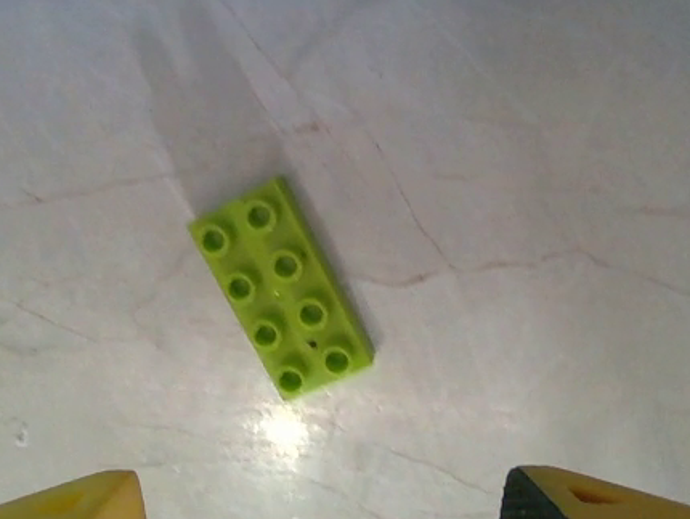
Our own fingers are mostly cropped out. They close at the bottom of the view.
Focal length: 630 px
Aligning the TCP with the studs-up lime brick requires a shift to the left.
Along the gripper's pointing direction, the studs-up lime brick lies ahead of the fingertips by 98 mm.
